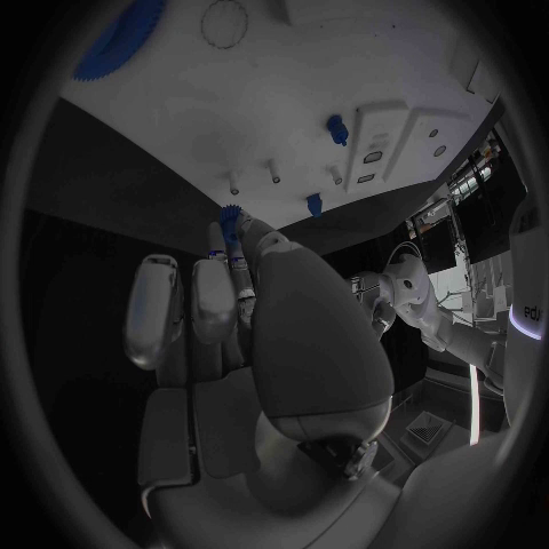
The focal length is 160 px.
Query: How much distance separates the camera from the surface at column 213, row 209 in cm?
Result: 18.2
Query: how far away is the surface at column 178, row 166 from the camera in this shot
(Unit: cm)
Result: 10.5
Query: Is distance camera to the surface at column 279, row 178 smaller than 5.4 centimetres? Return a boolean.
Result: false
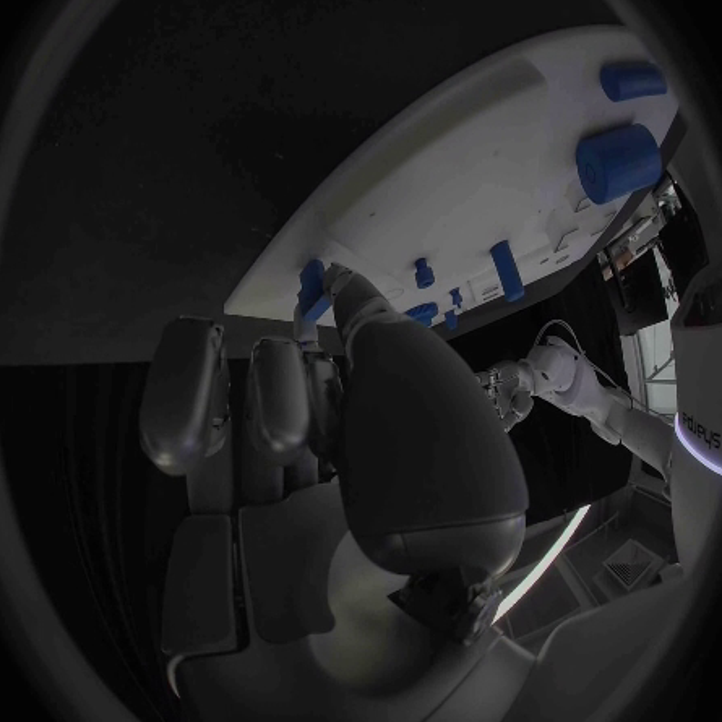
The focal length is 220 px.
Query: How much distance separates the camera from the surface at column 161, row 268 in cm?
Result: 9.3
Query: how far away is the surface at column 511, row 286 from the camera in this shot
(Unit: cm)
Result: 14.0
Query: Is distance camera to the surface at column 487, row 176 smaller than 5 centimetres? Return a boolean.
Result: false
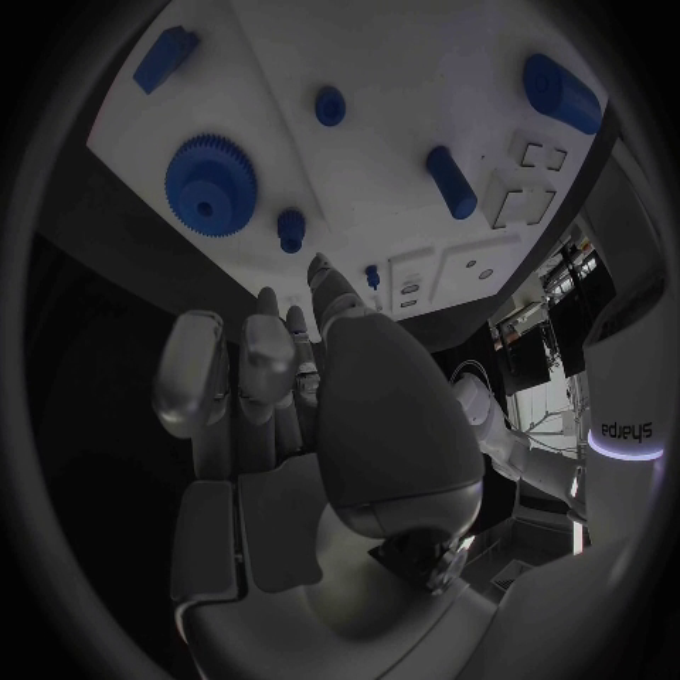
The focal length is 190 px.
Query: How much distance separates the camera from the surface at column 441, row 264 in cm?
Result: 20.1
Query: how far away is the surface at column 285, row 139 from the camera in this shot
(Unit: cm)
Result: 8.5
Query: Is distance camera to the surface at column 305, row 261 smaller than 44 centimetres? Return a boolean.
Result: true
